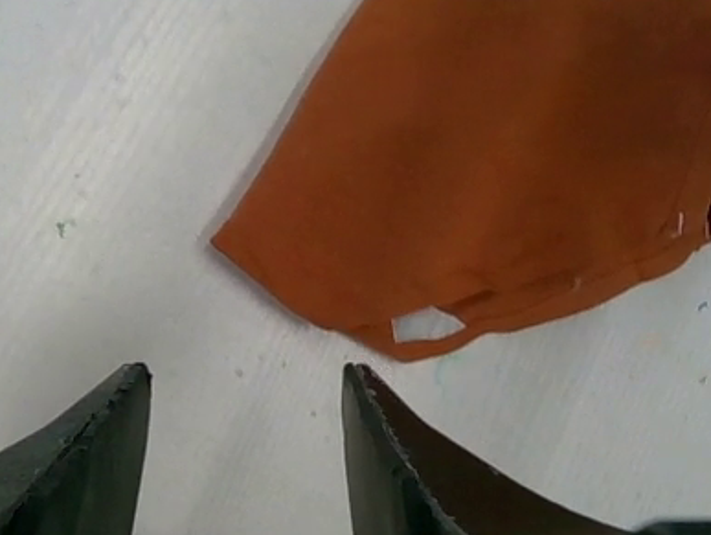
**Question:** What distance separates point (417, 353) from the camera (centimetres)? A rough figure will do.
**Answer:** ~27 centimetres

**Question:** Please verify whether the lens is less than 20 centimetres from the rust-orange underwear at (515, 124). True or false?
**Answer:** false

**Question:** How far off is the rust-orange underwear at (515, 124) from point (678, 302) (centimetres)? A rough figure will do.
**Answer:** ~11 centimetres

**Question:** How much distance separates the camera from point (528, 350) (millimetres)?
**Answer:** ~287 millimetres

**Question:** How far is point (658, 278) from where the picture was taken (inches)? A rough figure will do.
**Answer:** ~12 inches

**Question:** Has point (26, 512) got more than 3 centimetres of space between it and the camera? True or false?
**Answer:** true

